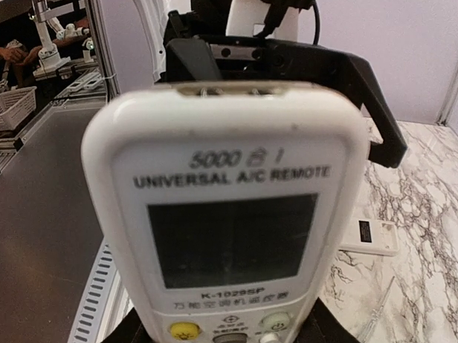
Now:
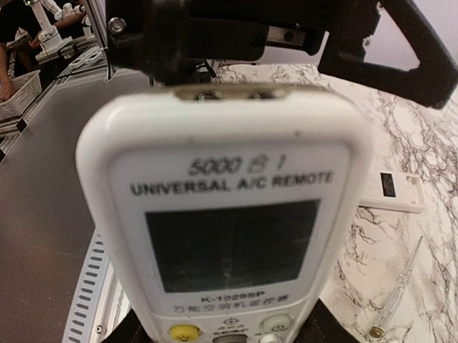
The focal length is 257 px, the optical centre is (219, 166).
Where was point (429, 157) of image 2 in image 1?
[404, 205]
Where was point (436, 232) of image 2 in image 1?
[407, 272]
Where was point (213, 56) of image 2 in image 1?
moved
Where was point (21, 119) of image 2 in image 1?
[19, 138]
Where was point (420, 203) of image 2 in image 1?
[393, 248]
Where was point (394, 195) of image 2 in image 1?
[370, 241]
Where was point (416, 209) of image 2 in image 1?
[390, 253]
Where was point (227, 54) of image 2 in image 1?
moved
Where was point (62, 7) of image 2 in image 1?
[64, 26]
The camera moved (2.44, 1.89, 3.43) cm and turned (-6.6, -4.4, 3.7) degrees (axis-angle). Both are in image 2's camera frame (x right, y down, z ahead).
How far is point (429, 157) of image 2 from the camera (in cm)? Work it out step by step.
Same point in image 1: (404, 205)
Lens distortion: too large to triangulate
Estimated depth ≈ 30.5 cm
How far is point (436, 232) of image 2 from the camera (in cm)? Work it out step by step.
Same point in image 1: (407, 272)
Lens distortion: too large to triangulate
Estimated depth ≈ 23.3 cm
